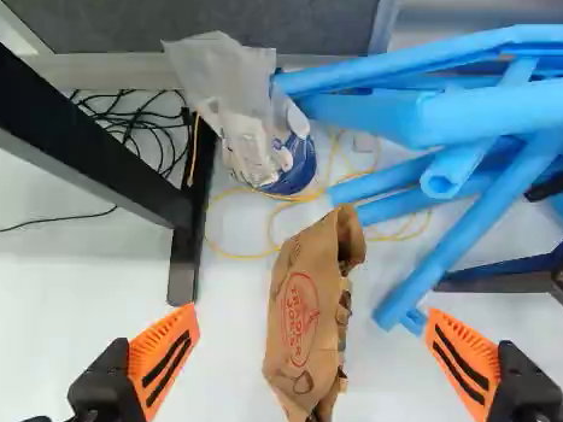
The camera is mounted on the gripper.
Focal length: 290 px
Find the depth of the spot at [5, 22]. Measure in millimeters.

773

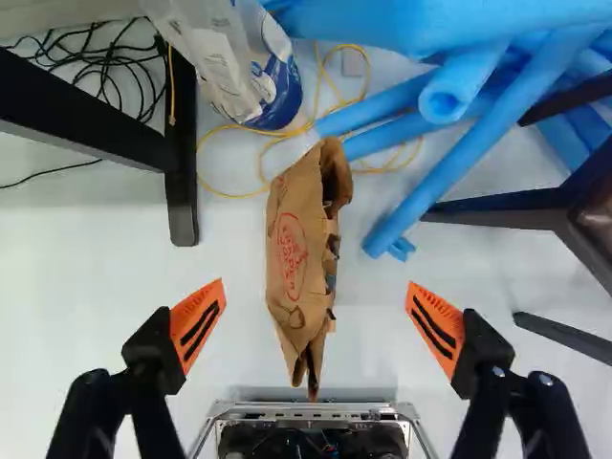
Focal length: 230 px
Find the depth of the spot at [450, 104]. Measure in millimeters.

270

